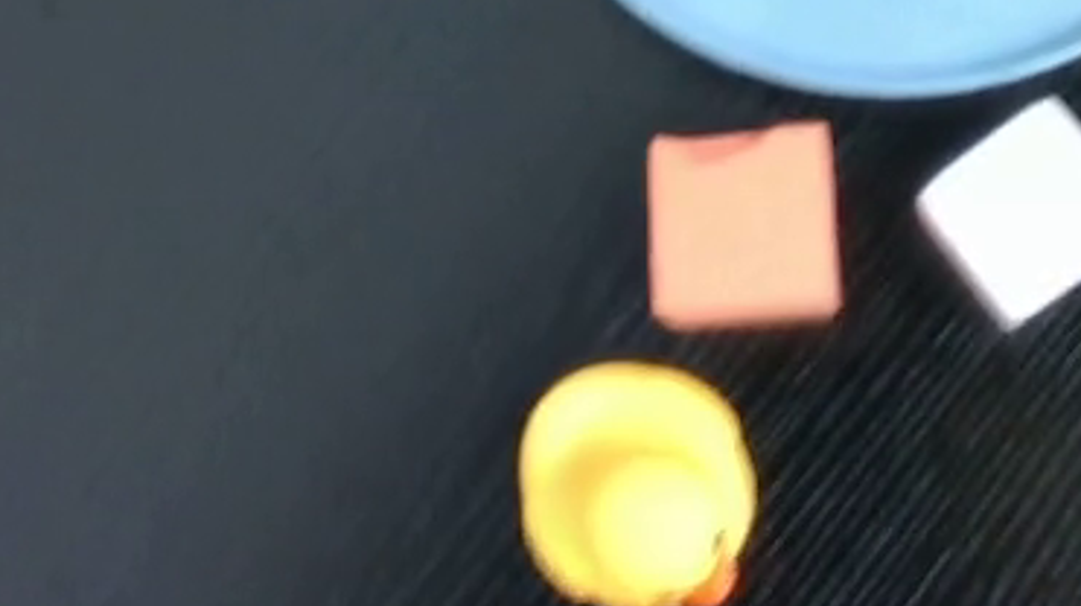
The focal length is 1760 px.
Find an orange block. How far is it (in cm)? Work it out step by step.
Pixel: (741, 202)
Edges: (736, 136), (748, 325)
Size in the image = √((748 - 736)² + (325 - 136)²) = 189 px
True size ≈ 3.7 cm
Distance from the camera = focal length · true size / size in the image = 1760 · 3.7 / 189 = 34.5 cm
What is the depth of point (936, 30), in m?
0.385
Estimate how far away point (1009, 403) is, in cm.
36.6
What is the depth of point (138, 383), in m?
0.390
